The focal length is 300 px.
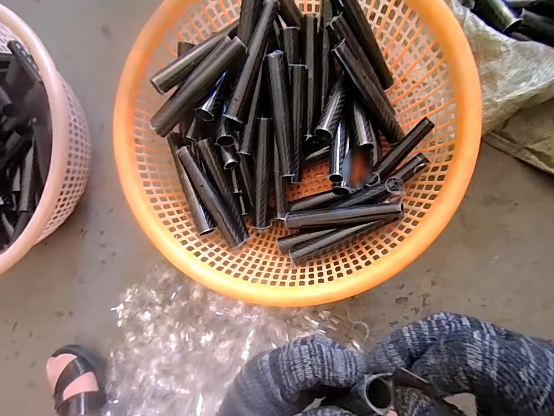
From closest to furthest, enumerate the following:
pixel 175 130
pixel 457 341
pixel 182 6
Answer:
pixel 457 341 < pixel 182 6 < pixel 175 130

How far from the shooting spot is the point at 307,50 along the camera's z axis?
1.228ft

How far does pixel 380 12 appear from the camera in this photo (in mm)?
359

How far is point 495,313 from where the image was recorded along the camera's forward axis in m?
0.416

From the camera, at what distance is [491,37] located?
13.75 inches

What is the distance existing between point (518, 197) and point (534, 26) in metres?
0.221

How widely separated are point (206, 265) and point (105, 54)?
418mm

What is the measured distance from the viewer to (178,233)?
37.7 centimetres

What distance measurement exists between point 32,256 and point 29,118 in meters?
0.240

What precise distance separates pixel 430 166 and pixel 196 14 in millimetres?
348

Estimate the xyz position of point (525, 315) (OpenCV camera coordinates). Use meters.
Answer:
(0.342, 0.148, 0.407)

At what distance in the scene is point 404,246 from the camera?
0.316m

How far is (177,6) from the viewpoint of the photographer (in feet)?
1.164

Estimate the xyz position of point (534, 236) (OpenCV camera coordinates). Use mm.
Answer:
(352, 39, 404)

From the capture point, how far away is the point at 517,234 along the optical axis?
1.348ft

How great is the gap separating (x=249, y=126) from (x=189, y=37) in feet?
0.469

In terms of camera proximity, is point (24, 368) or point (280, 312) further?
point (24, 368)

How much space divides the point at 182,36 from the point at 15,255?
361mm

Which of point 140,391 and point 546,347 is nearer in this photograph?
point 546,347

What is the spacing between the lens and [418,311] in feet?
1.412

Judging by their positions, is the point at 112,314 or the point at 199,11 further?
the point at 112,314

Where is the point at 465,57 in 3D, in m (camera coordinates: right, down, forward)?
(0.192, -0.153, 0.300)

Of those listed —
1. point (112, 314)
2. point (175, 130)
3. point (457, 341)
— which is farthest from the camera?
point (112, 314)
